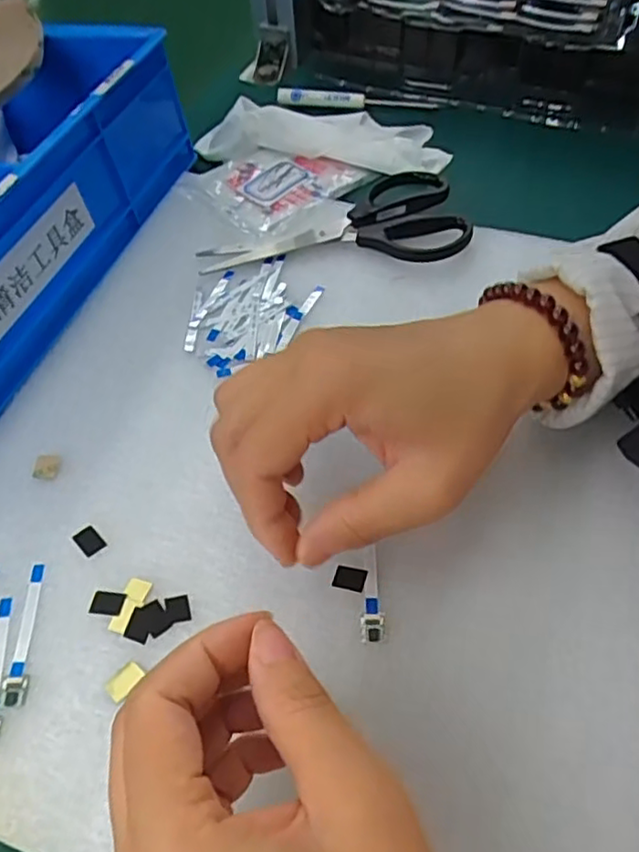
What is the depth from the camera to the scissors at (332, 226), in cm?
40.2
